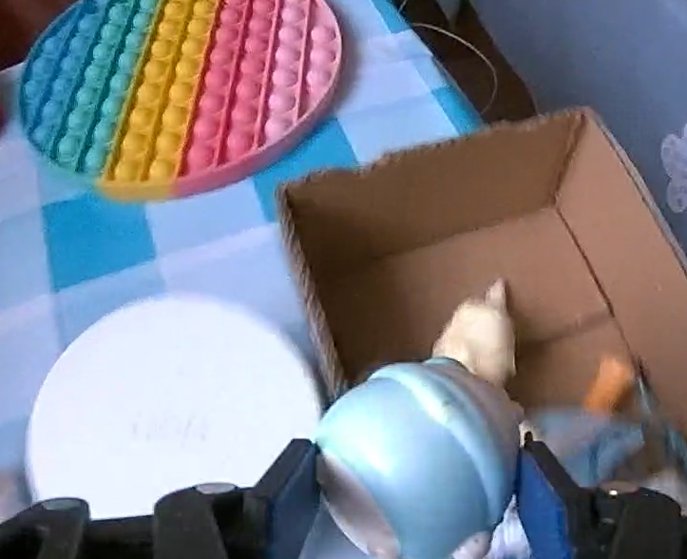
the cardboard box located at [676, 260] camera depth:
0.247 meters.
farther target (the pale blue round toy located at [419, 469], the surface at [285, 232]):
The surface at [285, 232].
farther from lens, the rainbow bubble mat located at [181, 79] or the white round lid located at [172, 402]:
The rainbow bubble mat.
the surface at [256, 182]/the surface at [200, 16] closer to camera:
The surface at [256, 182].
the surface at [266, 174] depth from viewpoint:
0.371 meters.
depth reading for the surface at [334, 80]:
0.392 meters.
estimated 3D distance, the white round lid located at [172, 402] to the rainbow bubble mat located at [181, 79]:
0.237 meters.
